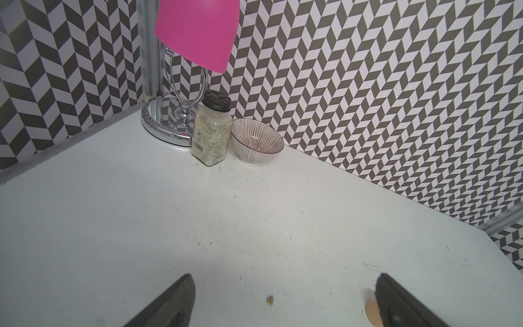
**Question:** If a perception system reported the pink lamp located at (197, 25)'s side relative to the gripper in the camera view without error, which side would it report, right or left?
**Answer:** left

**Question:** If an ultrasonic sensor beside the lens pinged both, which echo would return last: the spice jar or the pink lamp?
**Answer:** the spice jar

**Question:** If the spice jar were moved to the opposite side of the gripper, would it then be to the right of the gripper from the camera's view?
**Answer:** yes

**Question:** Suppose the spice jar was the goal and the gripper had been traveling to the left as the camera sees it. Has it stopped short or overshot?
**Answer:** stopped short

